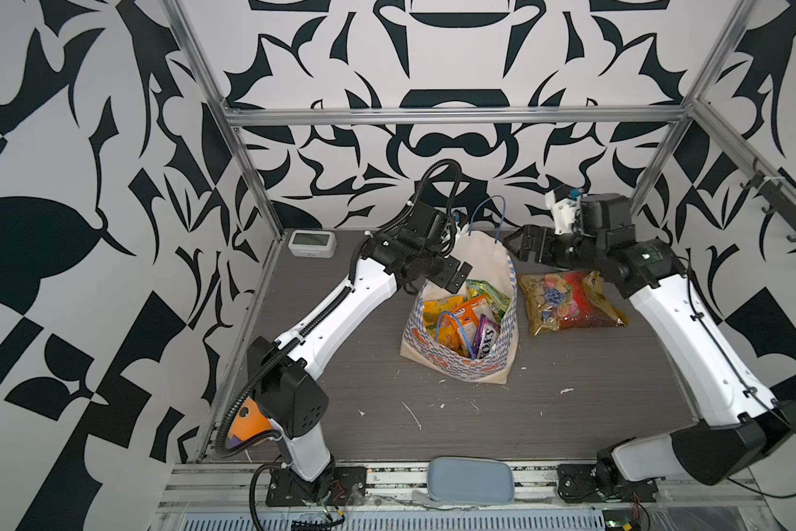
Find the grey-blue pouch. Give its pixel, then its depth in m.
(452, 481), 0.733 m
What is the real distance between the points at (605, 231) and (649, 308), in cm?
12.2
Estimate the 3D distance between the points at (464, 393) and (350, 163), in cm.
72.6
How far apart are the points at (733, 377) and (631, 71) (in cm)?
77.5
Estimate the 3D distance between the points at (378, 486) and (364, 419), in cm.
14.3
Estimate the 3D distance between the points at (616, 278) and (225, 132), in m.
1.012
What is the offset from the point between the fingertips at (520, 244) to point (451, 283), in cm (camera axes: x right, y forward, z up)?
-14.1, -0.8, -7.9
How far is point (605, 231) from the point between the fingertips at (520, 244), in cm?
21.9
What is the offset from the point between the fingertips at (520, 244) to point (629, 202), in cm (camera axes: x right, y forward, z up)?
11.0, -20.8, 4.8
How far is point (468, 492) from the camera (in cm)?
71.9
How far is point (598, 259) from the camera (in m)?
0.535
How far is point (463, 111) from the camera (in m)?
0.948
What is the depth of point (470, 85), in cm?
91.2
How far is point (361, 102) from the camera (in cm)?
93.8
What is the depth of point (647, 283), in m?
0.468
